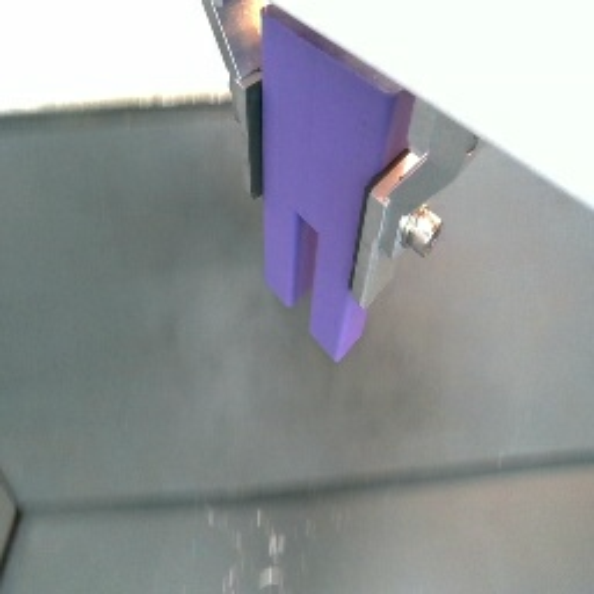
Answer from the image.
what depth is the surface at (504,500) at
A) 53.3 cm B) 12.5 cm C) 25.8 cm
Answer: C
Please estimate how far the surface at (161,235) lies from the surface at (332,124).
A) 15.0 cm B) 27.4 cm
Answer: A
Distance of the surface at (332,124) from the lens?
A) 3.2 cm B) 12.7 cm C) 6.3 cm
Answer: B
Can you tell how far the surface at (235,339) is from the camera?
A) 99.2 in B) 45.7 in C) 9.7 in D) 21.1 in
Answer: C
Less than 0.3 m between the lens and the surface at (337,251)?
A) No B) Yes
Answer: B
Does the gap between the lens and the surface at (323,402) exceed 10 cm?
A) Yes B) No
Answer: A
